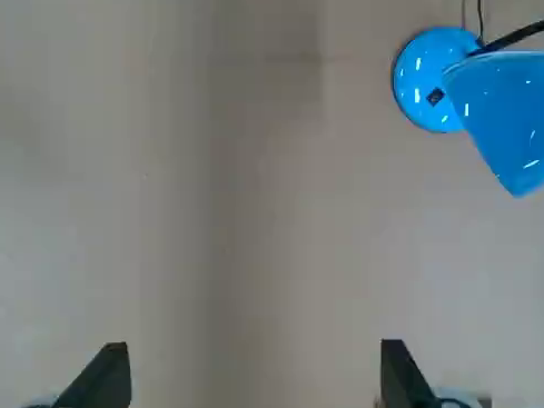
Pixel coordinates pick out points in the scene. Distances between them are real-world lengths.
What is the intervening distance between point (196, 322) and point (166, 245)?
0.376 ft

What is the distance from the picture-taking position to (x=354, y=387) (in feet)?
1.979

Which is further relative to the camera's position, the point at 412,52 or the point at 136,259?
the point at 136,259

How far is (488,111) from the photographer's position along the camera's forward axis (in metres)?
0.266

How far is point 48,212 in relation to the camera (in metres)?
0.582

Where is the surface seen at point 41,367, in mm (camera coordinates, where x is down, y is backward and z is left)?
(224, -601, 316)

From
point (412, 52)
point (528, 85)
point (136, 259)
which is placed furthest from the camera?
point (136, 259)

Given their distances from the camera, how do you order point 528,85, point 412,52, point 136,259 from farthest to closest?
point 136,259
point 412,52
point 528,85

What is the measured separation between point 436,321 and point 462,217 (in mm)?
150

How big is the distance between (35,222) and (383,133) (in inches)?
19.00

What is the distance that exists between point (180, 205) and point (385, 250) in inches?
11.20

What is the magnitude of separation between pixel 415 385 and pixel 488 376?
59.5 centimetres

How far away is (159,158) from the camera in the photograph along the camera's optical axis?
0.578 m

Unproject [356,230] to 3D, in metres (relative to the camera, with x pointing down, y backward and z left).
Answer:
(0.036, -0.585, -0.115)

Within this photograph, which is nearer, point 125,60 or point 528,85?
point 528,85

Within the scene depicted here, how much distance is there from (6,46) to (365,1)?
47.8cm

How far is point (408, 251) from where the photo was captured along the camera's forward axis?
23.11 inches

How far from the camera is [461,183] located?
1.900 feet

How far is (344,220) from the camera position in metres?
0.584

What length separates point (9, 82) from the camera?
0.570 metres

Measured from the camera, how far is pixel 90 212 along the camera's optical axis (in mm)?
583

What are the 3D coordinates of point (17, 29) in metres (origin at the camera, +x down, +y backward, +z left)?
(-0.230, -0.565, 0.335)

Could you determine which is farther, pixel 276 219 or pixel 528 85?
pixel 276 219
